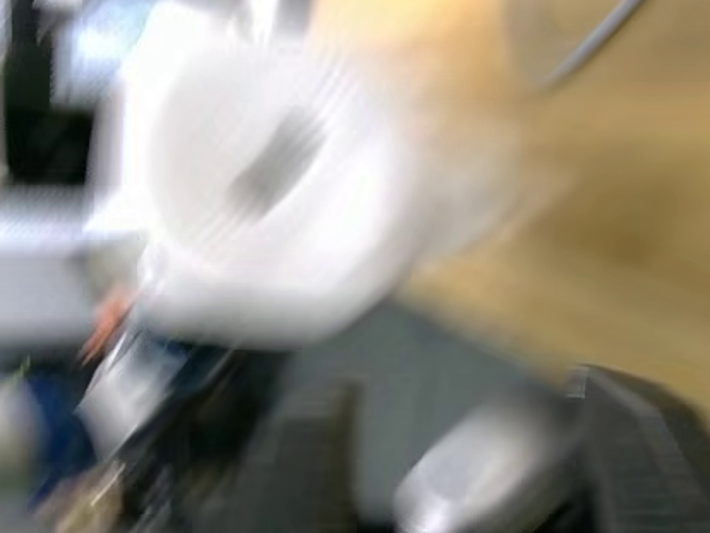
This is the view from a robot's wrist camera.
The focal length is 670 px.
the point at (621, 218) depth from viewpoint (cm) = 31.7
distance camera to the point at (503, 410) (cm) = 47.8
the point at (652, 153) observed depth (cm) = 30.1
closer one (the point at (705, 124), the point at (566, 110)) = point at (705, 124)
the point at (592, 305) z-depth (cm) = 33.0
